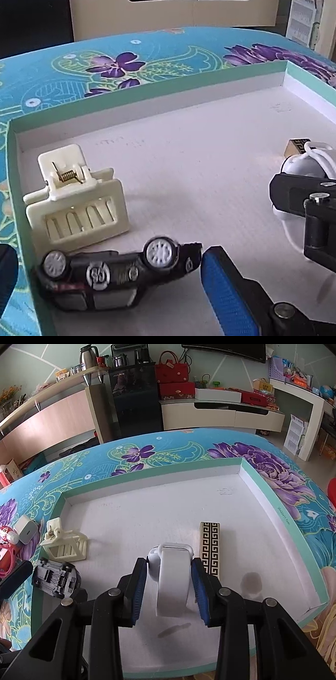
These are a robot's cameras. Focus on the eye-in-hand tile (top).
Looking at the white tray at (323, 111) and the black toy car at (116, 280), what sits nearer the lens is the black toy car.
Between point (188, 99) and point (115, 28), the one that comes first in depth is point (188, 99).
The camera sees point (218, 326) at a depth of 13.1cm.
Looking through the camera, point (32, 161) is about 20.6cm away.
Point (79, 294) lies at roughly 11.3cm from the camera.
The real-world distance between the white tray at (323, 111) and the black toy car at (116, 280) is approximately 26.9cm.
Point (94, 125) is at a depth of 23.4cm.
